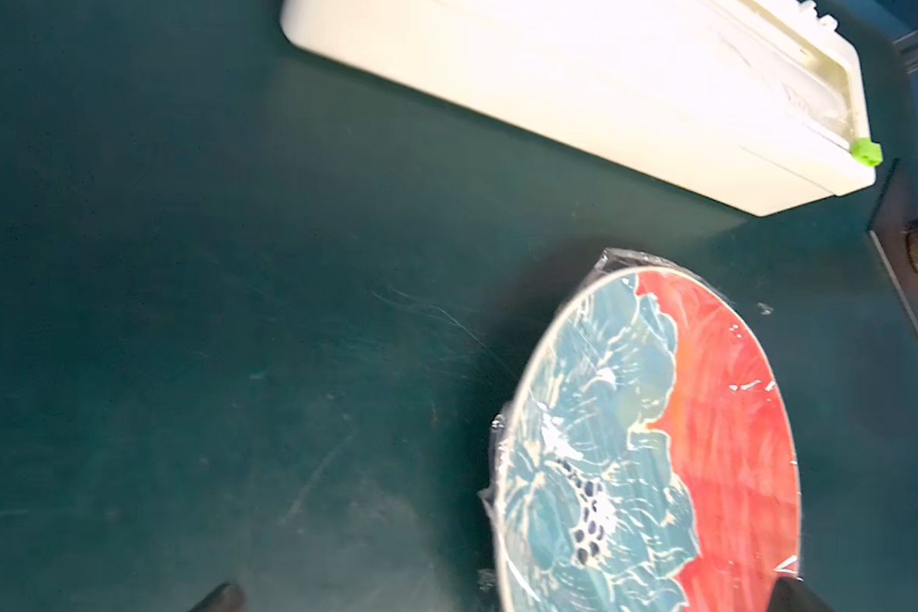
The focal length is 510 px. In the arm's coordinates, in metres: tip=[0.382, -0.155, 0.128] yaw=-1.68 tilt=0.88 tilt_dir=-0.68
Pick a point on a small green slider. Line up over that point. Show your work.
Small green slider: pixel (867, 151)
Where the gripper would land: (338, 498)
Gap right in the picture ≈ 0.269 m
Gap up in the picture ≈ 0.168 m
Picture right, in the arm's axes = (cos(yaw), sin(yaw)) = (cos(-1.68), sin(-1.68)) = (-0.109, -0.994)
Picture up, in the arm's axes = (-sin(yaw), cos(yaw)) = (0.994, -0.109)
Move = gap right × picture right + gap up × picture up = 0.269 × (-0.109, -0.994) + 0.168 × (0.994, -0.109) = (0.138, -0.286) m
New position = tip + move = (0.382, -0.155) + (0.138, -0.286) = (0.520, -0.441) m
Distance to move = √(0.138² + (-0.286)²) = 0.318 m
Lined up to begin with (within 0.02 m)? 0.318 ≥ 0.02, so no
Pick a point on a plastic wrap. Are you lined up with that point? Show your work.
Plastic wrap: pixel (642, 496)
Where the gripper would land: (338, 498)
Gap right in the picture ≈ 0.148 m
Gap up in the picture ≈ -0.009 m
Picture right, in the arm's axes = (cos(yaw), sin(yaw)) = (cos(-1.68), sin(-1.68)) = (-0.109, -0.994)
Picture up, in the arm's axes = (-sin(yaw), cos(yaw)) = (0.994, -0.109)
Move = gap right × picture right + gap up × picture up = 0.148 × (-0.109, -0.994) + (-0.009) × (0.994, -0.109) = (-0.025, -0.146) m
New position = tip + move = (0.382, -0.155) + (-0.025, -0.146) = (0.357, -0.301) m
Distance to move = √((-0.025)² + (-0.146)²) = 0.148 m
Lined up (within 0.02 m)? 0.148 ≥ 0.02, so no
